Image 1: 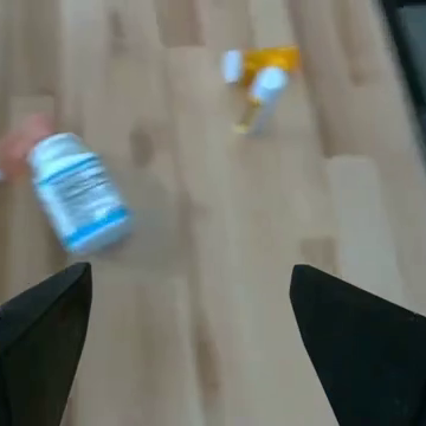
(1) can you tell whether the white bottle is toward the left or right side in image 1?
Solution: left
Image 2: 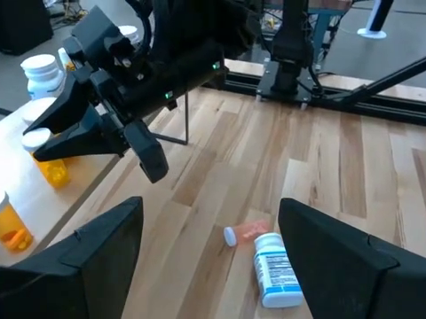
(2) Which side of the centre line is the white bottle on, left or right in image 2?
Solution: left
